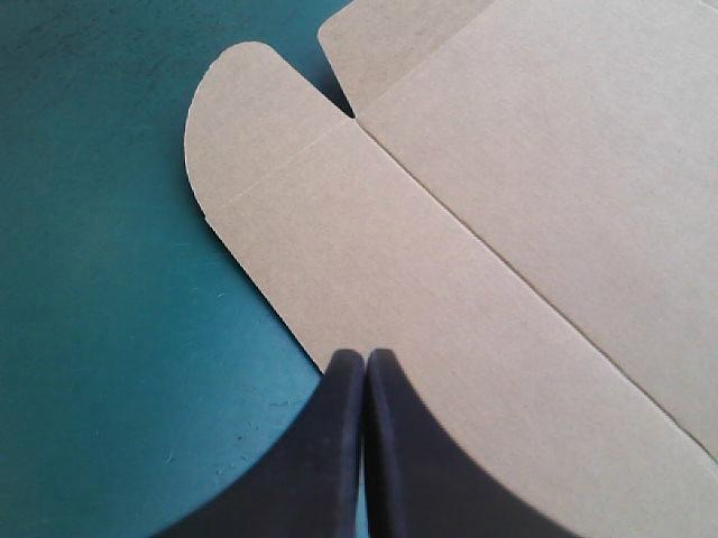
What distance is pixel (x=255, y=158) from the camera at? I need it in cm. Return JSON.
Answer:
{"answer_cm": 32.7}
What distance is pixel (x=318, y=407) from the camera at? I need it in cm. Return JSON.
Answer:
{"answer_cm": 9.2}
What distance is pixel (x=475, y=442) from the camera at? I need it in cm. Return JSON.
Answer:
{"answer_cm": 23.9}
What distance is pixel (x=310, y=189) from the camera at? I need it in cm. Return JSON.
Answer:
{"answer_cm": 31.7}
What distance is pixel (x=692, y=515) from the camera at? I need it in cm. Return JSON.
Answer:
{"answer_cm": 22.7}
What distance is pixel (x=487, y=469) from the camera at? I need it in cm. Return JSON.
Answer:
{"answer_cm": 23.3}
